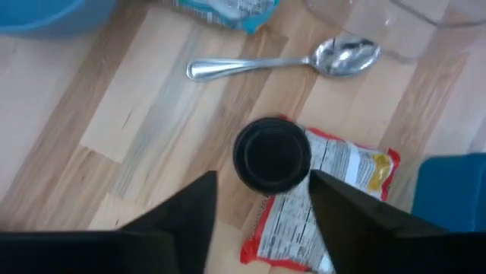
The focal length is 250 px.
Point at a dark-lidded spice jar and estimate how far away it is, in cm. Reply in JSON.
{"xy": [272, 157], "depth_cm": 14.0}
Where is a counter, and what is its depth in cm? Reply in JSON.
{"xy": [114, 129], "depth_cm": 23.7}
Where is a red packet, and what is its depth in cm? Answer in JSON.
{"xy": [293, 221], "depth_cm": 20.9}
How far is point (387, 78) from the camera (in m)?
0.255
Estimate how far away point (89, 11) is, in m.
0.181
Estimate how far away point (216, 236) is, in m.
0.245
